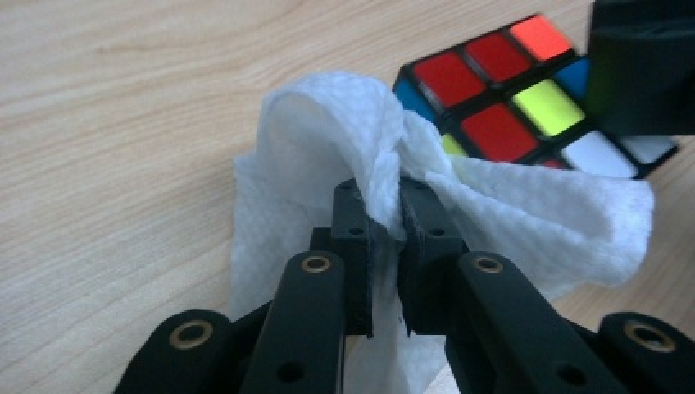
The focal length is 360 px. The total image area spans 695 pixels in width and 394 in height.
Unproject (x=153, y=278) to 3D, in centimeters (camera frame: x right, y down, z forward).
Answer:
(-6.1, 2.5, 11.1)

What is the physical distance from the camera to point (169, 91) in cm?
14.1

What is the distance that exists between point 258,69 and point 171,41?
0.039 meters

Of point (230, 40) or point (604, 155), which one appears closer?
point (604, 155)

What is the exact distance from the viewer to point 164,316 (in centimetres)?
10.7

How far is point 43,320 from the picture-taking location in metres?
0.102

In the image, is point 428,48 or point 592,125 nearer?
point 592,125

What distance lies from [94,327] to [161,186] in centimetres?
4.8

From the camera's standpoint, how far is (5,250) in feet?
0.354

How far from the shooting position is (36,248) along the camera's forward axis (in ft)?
0.359

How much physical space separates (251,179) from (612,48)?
4.17 inches

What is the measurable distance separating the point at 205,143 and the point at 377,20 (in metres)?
0.107

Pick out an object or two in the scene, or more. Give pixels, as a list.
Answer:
- bunched white wipe (328, 123)

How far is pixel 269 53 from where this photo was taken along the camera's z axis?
0.158 meters

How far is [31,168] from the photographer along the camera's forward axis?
120 millimetres

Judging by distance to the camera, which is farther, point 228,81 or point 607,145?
point 228,81

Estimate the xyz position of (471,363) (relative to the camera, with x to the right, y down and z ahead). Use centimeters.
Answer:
(2.1, 2.9, 6.1)

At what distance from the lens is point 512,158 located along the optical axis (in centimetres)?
7.8
